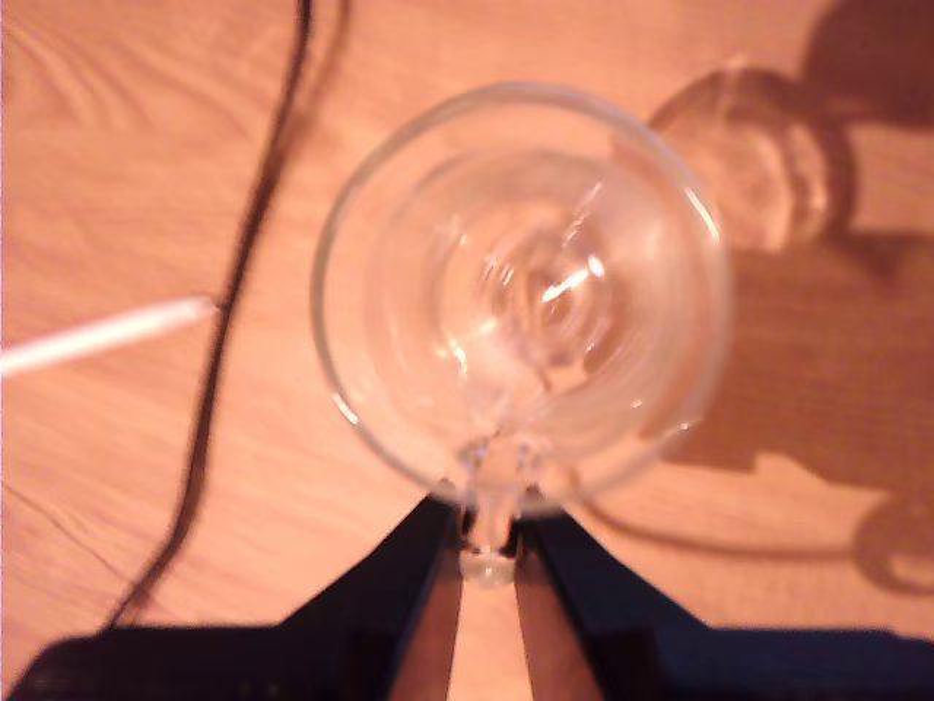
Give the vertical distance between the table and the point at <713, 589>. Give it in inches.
0.0in
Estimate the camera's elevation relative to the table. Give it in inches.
8.2in
